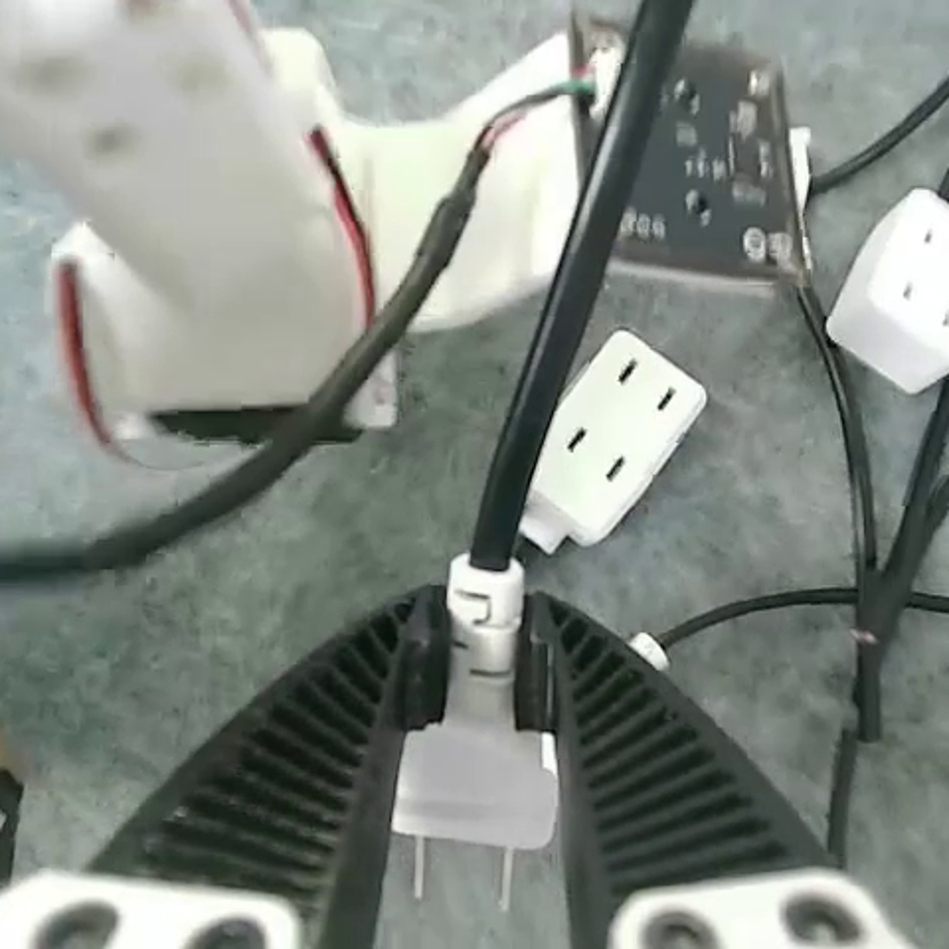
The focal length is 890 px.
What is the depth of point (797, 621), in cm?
23.7
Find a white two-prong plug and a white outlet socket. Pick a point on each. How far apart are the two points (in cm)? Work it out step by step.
White two-prong plug: pixel (471, 777), depth ≈ 13.1 cm
White outlet socket: pixel (615, 435), depth ≈ 21.9 cm
Difference across the image ≈ 6.1 cm
Depth difference = 21.9 − 13.1 = 8.8 cm
Total distance = √(difference across the image² + depth difference²) = √(6.1² + 8.8²) = 10.7 cm
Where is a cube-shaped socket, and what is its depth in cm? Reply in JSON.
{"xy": [912, 287], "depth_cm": 22.6}
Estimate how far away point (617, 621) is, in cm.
23.9
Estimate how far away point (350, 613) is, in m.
0.241
